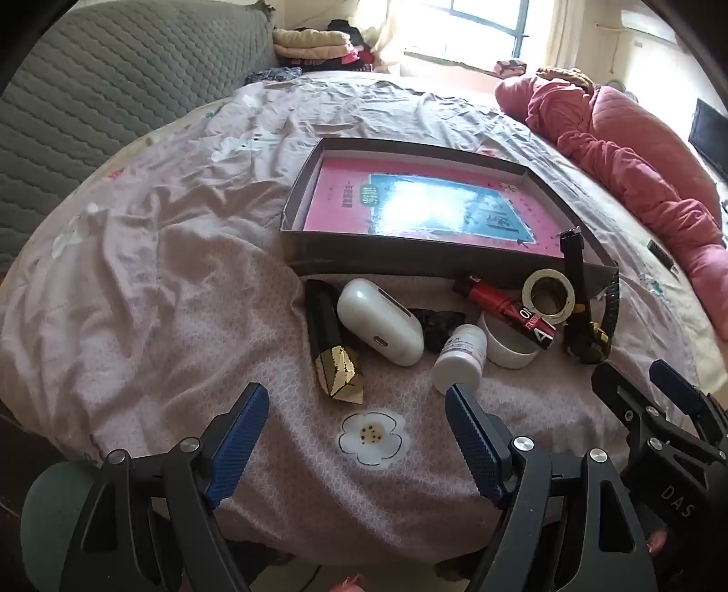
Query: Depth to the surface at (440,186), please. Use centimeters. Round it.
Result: 30 cm
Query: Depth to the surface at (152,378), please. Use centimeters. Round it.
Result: 14 cm
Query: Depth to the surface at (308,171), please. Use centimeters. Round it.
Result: 25 cm
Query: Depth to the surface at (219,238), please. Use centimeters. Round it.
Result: 20 cm
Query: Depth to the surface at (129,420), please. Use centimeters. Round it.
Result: 13 cm
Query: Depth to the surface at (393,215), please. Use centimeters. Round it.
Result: 25 cm
